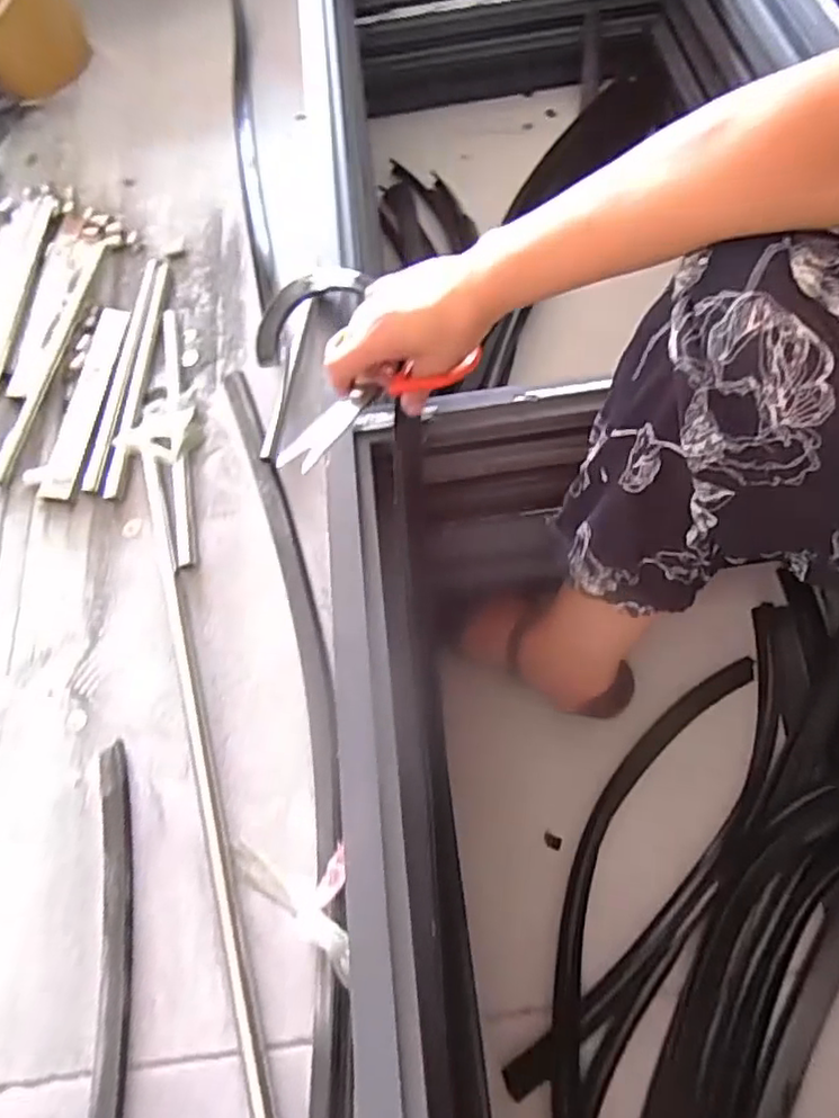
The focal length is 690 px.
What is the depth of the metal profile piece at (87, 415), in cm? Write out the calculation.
Endpoints: (114, 308), (50, 501)
True size ≈ 29.2 cm
Apparent size = sqrt((114 - 50)^2 + (501 - 308)^2) = 203 px
Depth = focal length * true size / apparent size = 690 * 29.2 / 203 = 99.3 cm
